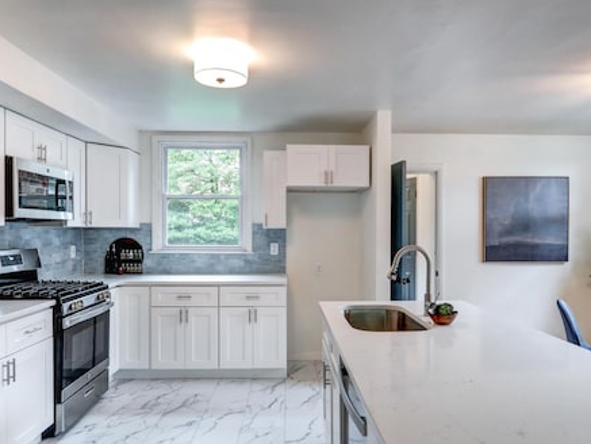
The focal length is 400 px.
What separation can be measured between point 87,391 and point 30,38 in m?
2.38

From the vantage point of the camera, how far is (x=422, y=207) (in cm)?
498

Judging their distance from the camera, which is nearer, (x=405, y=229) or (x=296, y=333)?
(x=405, y=229)

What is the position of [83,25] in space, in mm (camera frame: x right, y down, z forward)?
(-1085, -1002, 2095)

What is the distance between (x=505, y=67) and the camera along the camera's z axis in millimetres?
2589

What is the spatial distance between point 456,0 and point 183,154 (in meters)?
3.16

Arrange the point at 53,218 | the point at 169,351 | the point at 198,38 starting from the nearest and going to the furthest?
the point at 198,38, the point at 53,218, the point at 169,351

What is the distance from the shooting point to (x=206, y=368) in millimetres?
3644

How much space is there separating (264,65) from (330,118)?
1.28 m

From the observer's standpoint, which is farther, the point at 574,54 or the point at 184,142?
the point at 184,142

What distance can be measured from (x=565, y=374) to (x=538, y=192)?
3565 millimetres

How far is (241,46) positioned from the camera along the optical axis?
2301mm

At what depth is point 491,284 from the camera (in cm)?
429

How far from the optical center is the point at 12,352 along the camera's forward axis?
2.24 meters

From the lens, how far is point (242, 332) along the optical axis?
12.0ft

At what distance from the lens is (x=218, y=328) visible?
11.9 feet

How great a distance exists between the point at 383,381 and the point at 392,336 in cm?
54

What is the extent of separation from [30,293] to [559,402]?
2974 millimetres

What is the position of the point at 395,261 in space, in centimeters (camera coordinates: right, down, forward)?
(52, 21, 206)

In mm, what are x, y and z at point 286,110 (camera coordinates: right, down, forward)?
(-81, -956, 3482)

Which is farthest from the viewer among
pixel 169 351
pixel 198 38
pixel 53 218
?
pixel 169 351

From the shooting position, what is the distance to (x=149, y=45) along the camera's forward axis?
231 centimetres

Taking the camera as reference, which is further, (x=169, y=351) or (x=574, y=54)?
(x=169, y=351)
